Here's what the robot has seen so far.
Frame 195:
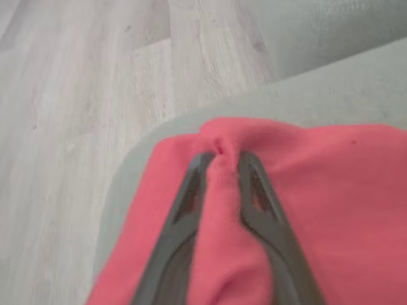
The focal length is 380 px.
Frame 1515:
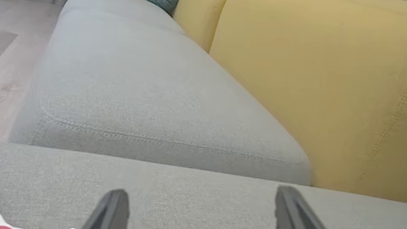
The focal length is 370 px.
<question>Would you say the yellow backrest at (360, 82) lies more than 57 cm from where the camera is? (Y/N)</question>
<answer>Y</answer>
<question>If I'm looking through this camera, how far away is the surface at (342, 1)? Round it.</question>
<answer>92 cm</answer>
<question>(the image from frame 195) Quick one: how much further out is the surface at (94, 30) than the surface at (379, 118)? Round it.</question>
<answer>106 cm</answer>
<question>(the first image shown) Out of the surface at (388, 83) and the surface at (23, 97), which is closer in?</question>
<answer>The surface at (388, 83)</answer>
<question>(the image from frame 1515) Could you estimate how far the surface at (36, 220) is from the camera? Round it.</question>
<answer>28 cm</answer>
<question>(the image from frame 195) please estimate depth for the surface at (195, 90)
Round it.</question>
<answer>96 cm</answer>
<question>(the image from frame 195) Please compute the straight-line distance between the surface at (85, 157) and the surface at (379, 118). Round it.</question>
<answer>78 cm</answer>
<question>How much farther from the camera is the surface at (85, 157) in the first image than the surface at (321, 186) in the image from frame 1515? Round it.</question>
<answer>16 cm</answer>
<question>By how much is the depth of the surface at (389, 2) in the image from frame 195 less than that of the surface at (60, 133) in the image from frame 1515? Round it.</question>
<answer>14 cm</answer>
